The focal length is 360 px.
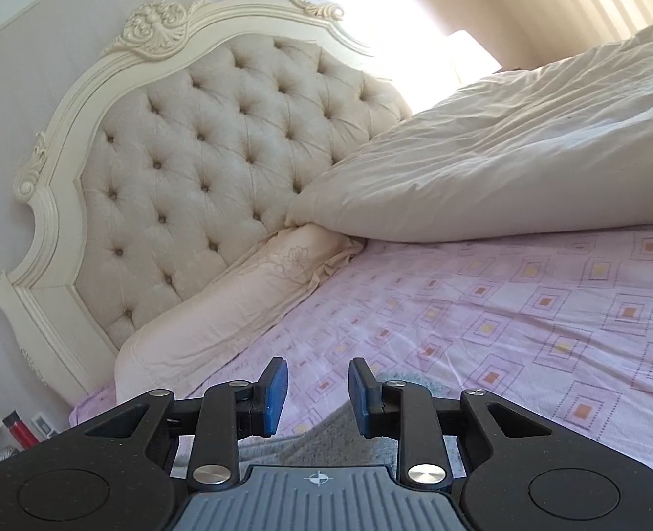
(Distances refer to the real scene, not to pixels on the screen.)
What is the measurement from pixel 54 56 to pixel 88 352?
1.016 metres

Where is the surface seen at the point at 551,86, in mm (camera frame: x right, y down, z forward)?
(515, -415, 644)

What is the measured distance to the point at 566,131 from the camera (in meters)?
0.394

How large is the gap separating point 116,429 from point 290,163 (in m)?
1.100

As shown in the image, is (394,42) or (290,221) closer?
(290,221)

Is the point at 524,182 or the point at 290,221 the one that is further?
the point at 290,221

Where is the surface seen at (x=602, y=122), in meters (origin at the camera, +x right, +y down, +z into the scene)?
(0.350, -0.186, 0.338)

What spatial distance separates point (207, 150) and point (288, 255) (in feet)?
1.645

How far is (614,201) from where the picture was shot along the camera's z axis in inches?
9.82

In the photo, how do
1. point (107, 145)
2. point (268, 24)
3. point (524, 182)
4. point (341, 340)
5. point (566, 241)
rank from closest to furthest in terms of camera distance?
point (566, 241) → point (524, 182) → point (341, 340) → point (107, 145) → point (268, 24)

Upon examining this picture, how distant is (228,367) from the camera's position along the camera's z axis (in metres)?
0.599

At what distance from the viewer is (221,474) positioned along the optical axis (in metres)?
0.055

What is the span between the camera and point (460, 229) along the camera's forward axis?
1.481 ft

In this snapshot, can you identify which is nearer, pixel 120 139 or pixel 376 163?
pixel 376 163

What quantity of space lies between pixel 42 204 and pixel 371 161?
955 millimetres

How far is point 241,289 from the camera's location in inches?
28.28

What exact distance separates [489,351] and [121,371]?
2.138ft

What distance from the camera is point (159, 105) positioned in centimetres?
96.1

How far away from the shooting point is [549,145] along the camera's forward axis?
336mm

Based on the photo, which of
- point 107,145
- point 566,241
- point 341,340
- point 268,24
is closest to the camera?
point 566,241

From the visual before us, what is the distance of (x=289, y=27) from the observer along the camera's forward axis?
1.130m

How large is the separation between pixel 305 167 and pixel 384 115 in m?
0.372

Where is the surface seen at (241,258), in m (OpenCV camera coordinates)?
(-0.245, -0.022, 1.032)
